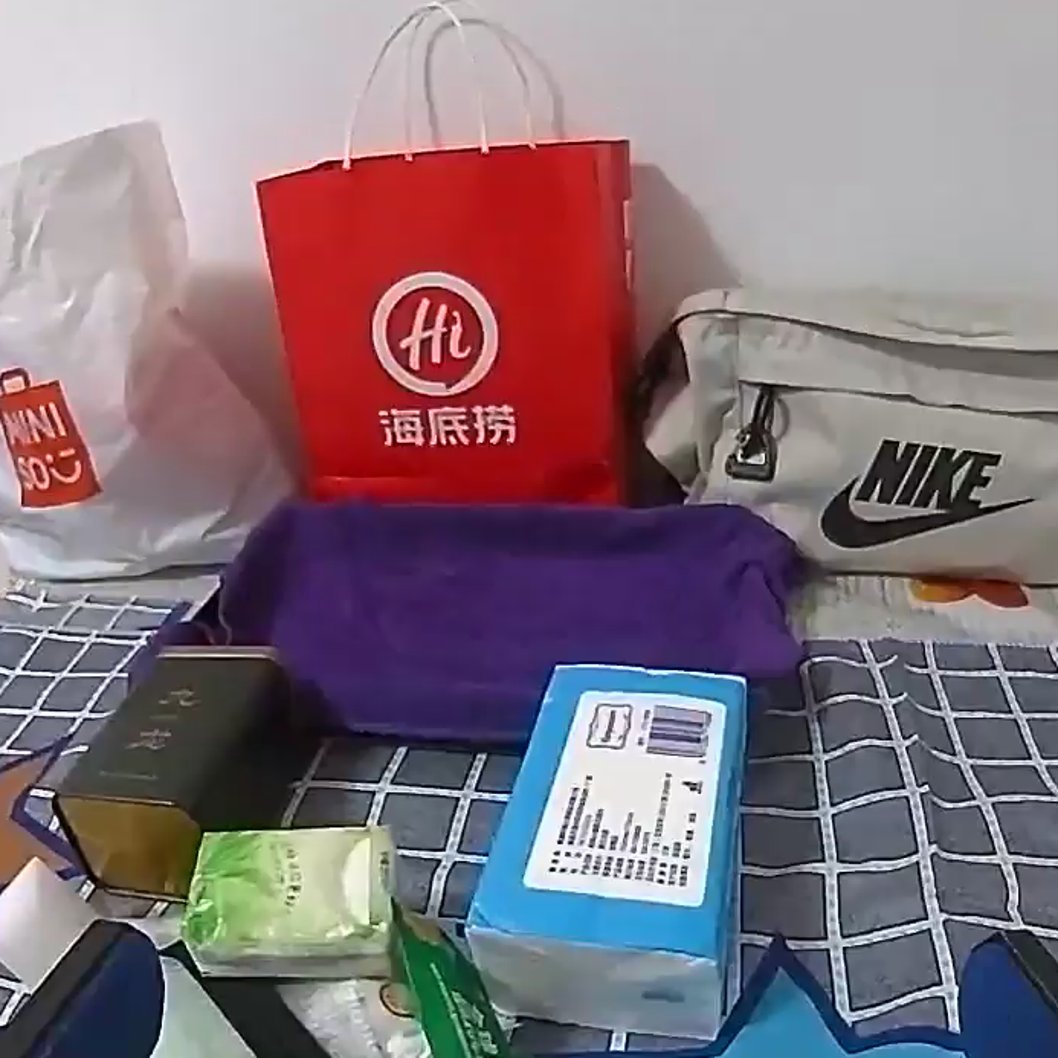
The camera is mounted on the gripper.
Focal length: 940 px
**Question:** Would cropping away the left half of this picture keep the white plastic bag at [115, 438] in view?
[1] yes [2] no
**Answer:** [2] no

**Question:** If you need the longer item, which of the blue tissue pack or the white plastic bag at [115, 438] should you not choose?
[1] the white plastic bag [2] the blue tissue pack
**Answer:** [2] the blue tissue pack

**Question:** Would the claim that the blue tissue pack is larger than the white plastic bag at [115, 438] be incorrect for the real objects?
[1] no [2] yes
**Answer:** [2] yes

